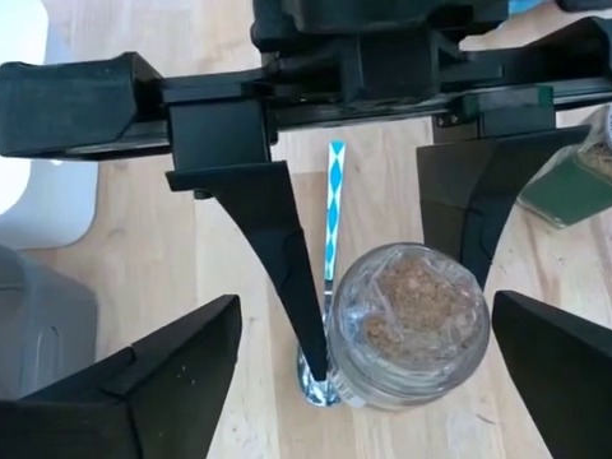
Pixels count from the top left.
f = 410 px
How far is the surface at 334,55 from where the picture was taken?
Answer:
Depth: 9.6 cm.
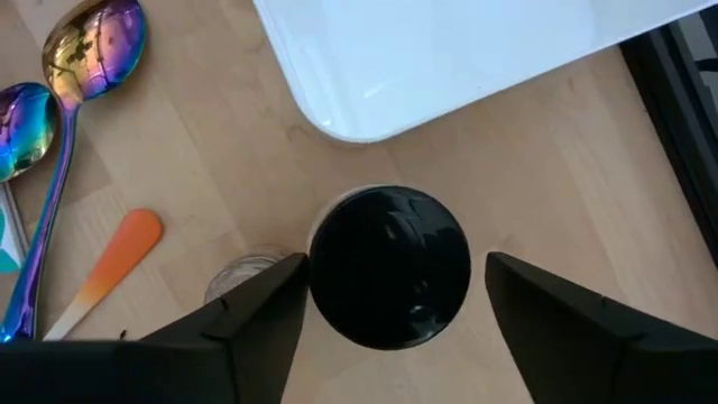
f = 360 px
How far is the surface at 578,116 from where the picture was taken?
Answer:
Depth: 21.7 cm.
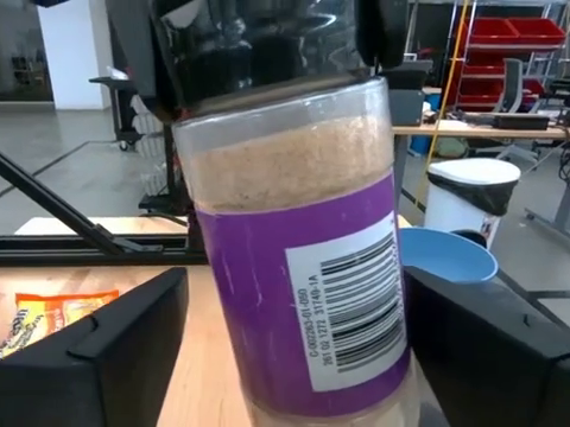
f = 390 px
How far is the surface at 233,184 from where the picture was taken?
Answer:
Depth: 7.3 cm.
